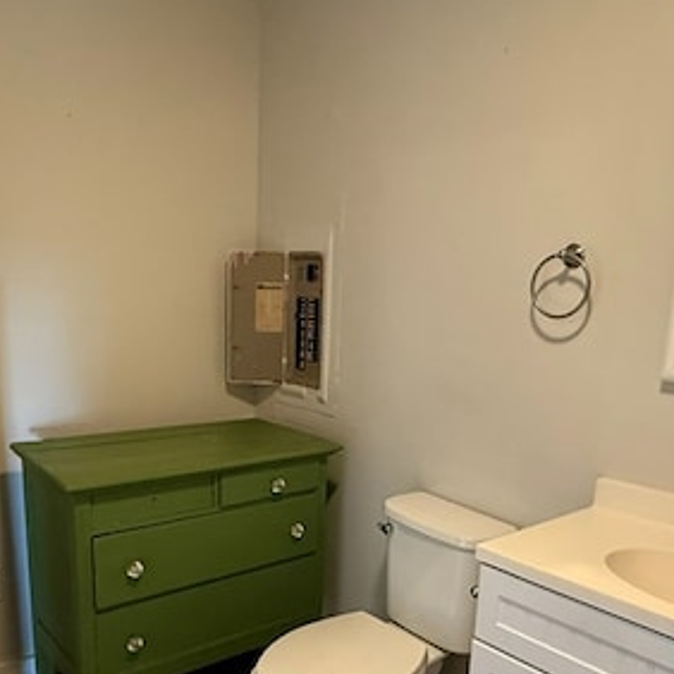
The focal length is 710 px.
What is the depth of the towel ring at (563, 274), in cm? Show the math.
Edges: (569, 242), (569, 320)
True size: about 18.6 cm
Size in pixels = 320 - 242 = 78 px
Depth = focal length * true size / size in pixels = 710 * 18.6 / 78 = 169.3 cm
